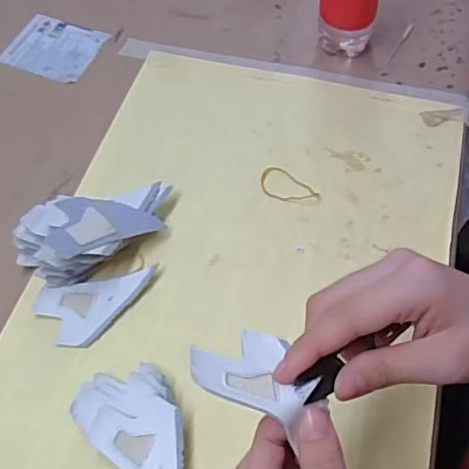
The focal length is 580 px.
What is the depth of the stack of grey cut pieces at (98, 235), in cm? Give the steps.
Opposite edges: (14, 245), (163, 224)
Actual size ≈ 11.4 cm
Size in the image = √((163 - 14)² + (245 - 224)²) = 150 px
Distance = focal length · actual size / size in the image = 580 · 11.4 / 150 = 44.1 cm
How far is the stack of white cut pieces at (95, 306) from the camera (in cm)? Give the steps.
Opposite edges: (34, 305), (152, 281)
Actual size ≈ 9.0 cm
Size in the image = √((152 - 34)² + (305 - 281)²) = 120 px
Distance = focal length · actual size / size in the image = 580 · 9.0 / 120 = 43.5 cm
